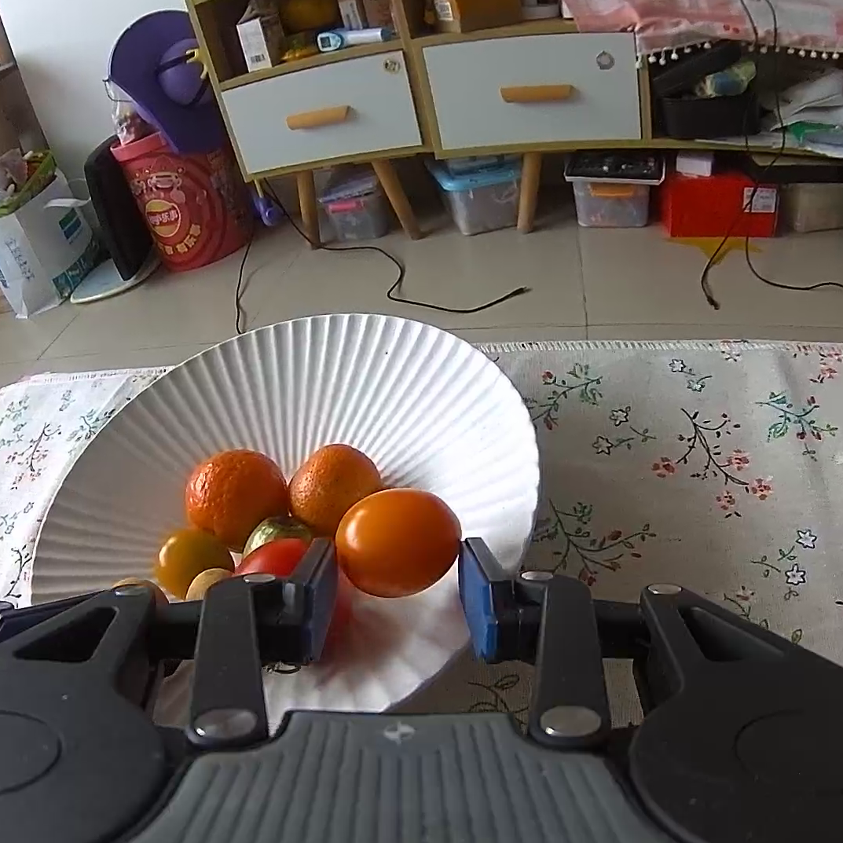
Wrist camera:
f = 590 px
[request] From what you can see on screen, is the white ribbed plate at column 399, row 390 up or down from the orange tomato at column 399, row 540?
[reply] up
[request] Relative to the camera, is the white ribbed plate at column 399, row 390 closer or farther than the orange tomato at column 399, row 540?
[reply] farther
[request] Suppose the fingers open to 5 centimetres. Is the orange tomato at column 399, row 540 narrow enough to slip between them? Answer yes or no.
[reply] yes
